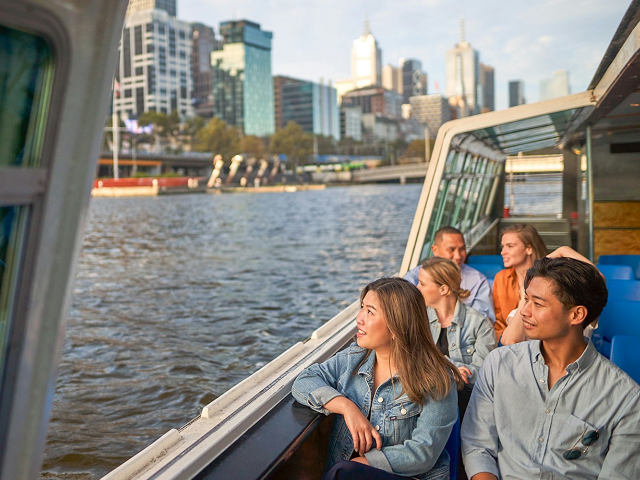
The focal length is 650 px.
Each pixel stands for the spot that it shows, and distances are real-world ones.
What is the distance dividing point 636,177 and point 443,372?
25.2 ft

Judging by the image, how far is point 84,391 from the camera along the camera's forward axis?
8978mm

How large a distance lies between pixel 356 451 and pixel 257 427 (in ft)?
1.23

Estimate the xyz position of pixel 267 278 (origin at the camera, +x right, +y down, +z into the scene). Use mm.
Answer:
(-1682, 1227, 20834)

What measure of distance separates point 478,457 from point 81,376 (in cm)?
866

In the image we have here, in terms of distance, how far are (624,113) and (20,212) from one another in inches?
244

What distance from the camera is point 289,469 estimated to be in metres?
2.22

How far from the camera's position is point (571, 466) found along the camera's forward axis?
2.15 metres

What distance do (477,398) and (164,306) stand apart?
46.6ft

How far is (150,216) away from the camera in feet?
155

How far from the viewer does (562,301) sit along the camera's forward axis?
2.31 m

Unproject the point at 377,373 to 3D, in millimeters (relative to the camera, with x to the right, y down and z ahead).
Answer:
(216, 506, 2459)

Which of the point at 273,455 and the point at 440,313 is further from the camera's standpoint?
the point at 440,313

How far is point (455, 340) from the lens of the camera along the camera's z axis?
3383 millimetres

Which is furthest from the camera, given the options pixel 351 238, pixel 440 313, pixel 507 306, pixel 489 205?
pixel 351 238

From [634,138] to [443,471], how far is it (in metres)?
7.13

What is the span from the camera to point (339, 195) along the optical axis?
7905cm

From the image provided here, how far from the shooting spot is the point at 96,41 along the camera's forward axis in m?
1.14

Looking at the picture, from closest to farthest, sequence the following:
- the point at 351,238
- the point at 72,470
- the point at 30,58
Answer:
1. the point at 30,58
2. the point at 72,470
3. the point at 351,238

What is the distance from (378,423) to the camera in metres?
2.35

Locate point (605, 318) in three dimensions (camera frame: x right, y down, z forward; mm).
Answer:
(1902, 521, 4364)

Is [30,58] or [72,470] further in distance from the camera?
[72,470]

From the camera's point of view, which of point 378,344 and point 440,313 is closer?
point 378,344
